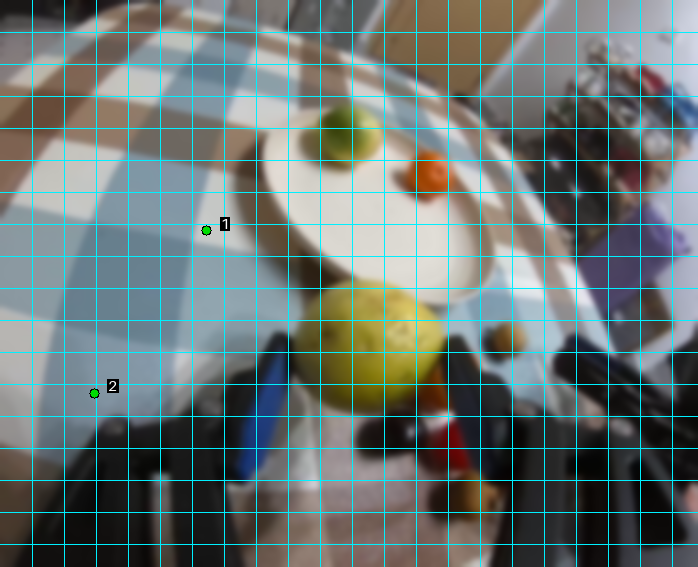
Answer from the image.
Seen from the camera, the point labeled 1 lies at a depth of 19 cm.
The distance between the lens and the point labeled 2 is 12 cm.
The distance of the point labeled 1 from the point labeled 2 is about 11 cm.
